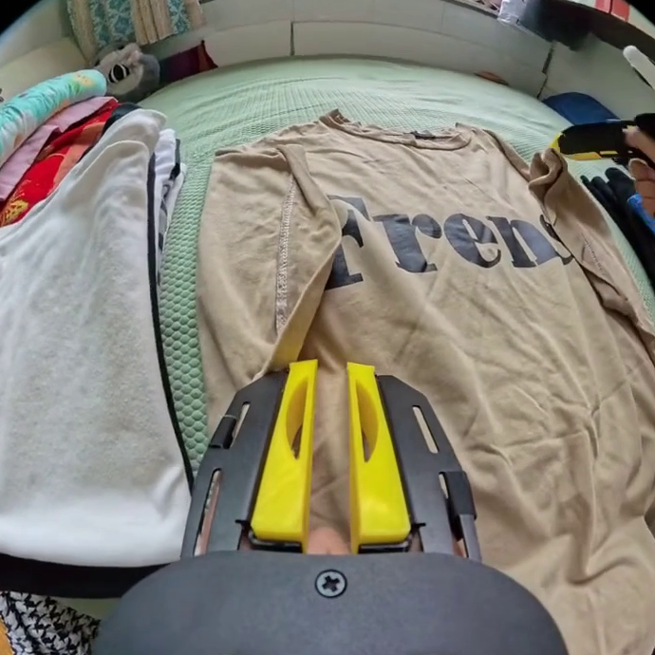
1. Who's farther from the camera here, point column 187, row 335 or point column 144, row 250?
Point column 187, row 335.
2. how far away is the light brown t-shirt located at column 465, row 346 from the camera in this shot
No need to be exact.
7 inches.
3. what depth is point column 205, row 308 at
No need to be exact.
7 inches.
